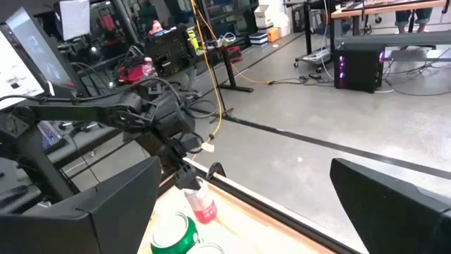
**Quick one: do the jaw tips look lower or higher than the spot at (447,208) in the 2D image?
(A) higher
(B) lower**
A

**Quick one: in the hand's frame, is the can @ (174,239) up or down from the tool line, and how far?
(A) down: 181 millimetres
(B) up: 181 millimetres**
A

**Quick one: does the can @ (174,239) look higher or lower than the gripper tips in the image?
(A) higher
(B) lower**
B

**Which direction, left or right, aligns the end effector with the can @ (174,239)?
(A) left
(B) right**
A

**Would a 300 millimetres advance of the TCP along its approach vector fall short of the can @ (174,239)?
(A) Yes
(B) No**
B

